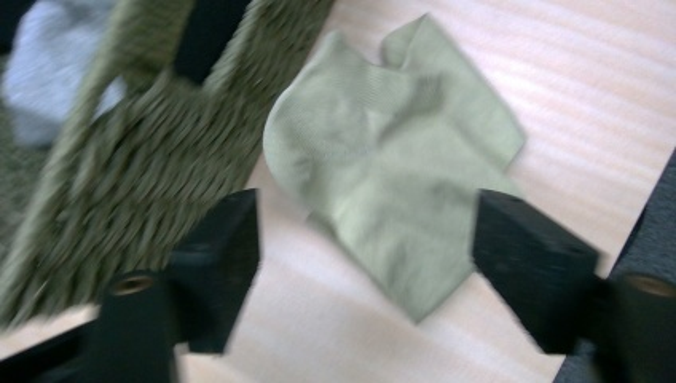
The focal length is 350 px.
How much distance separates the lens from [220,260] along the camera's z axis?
0.225 feet

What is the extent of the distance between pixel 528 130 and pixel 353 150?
0.305 feet

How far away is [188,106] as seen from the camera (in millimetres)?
126

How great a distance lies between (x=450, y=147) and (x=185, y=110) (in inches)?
5.17

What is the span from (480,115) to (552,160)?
0.043 metres

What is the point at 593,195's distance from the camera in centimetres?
17.5

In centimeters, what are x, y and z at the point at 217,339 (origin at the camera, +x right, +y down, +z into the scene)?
(-2.5, 3.0, 7.1)

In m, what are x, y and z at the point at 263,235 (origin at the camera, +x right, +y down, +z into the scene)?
(-0.043, 0.026, 0.205)

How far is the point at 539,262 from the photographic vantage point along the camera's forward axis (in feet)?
0.231

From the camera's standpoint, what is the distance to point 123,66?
0.311 feet

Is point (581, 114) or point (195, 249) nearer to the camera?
point (195, 249)

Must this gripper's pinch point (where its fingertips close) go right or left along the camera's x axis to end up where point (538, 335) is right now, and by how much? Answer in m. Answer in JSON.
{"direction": "right", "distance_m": 0.033}

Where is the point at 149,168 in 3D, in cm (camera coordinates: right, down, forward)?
(-6.7, -0.8, 12.3)

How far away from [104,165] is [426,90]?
0.506 feet

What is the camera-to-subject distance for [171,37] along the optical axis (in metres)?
0.105

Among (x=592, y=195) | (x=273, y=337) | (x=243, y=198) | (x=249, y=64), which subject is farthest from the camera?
(x=273, y=337)

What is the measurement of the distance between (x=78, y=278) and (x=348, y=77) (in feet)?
0.510

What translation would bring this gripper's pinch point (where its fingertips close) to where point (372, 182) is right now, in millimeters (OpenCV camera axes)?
(11, -11, 82)

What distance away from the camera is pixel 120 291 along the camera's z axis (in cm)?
6.2

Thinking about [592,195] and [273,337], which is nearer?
[592,195]

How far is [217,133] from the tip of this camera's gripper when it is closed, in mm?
81

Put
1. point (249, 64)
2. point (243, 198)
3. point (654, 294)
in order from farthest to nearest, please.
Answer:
point (249, 64) > point (243, 198) > point (654, 294)

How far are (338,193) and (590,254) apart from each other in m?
0.141

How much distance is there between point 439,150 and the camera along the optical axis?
18.8 centimetres

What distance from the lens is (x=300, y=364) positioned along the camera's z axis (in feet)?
0.659

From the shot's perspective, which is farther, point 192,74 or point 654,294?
point 192,74

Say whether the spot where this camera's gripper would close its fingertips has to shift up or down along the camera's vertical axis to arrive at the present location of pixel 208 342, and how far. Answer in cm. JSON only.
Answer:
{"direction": "down", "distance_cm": 2.4}
